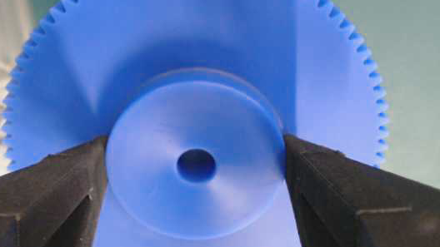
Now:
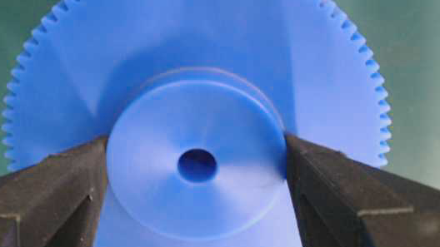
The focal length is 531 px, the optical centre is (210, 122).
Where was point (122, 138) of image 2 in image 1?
moved
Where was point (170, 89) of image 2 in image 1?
moved
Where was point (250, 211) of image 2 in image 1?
moved
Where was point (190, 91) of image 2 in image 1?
moved
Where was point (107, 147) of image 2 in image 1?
moved
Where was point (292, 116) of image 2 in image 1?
moved
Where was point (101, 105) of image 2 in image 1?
moved
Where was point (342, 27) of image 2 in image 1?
moved
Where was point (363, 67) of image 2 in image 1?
moved
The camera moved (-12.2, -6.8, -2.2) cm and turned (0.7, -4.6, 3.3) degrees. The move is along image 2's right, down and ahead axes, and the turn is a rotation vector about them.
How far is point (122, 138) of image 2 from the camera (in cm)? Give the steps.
Same point in image 1: it moved, so can't triangulate
Estimated depth ≈ 15.7 cm
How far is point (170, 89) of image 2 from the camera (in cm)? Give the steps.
Same point in image 1: it moved, so can't triangulate
Estimated depth ≈ 15.1 cm
